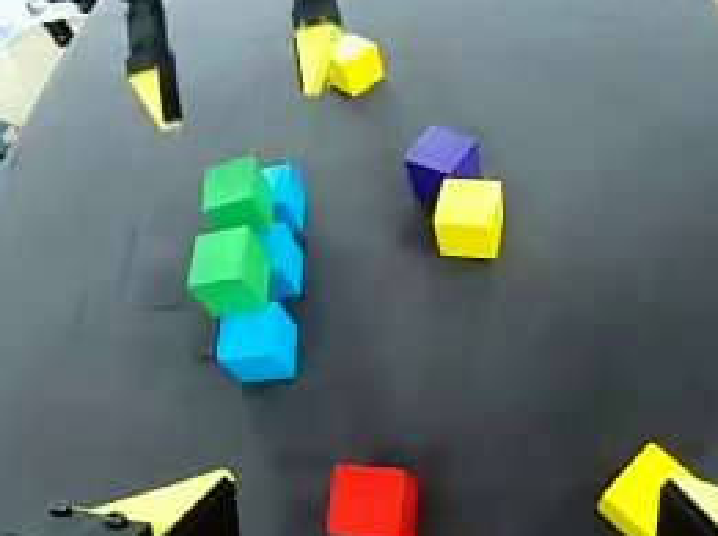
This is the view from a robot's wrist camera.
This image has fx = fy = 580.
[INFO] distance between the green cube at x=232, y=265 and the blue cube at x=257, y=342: 39 millimeters
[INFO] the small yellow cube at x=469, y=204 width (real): 34 millimeters
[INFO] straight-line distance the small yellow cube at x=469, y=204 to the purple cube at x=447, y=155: 38 millimeters
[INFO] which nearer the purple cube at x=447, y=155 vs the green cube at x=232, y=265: the green cube
